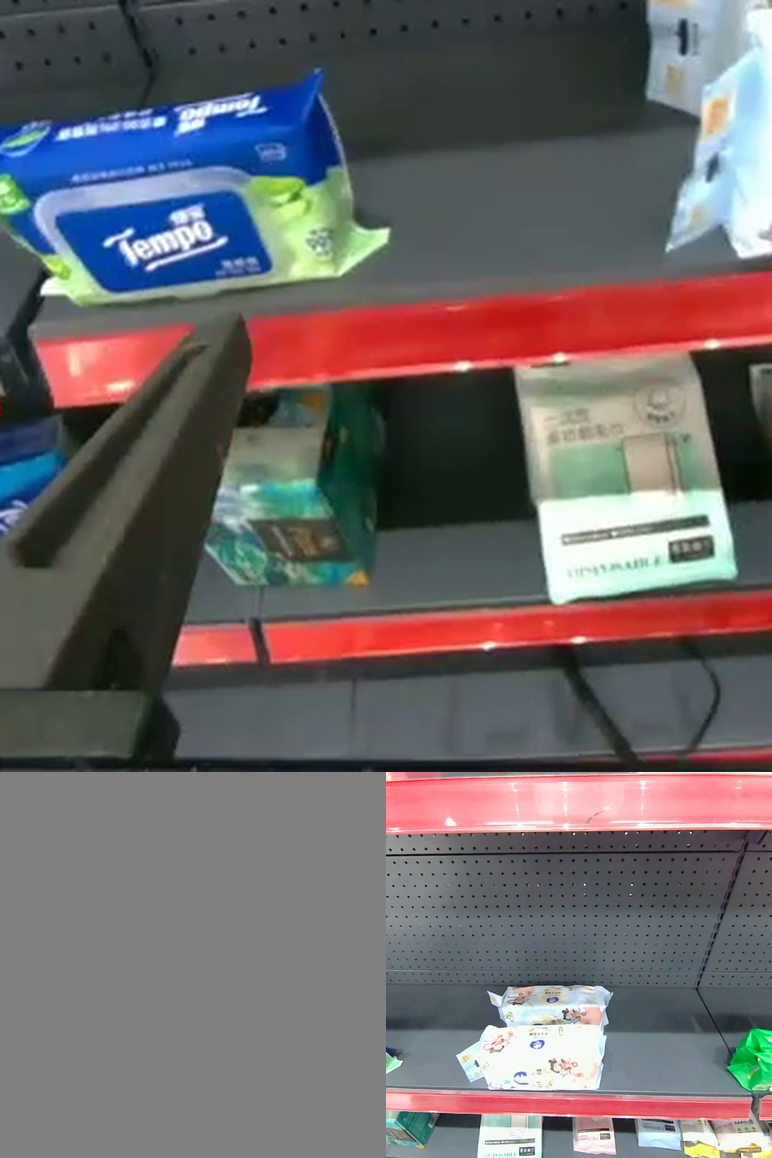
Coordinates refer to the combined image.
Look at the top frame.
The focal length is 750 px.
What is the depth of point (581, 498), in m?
0.683
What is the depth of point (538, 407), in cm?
72.1
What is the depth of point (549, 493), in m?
0.685
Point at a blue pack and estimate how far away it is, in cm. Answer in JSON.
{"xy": [147, 173], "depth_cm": 34.7}
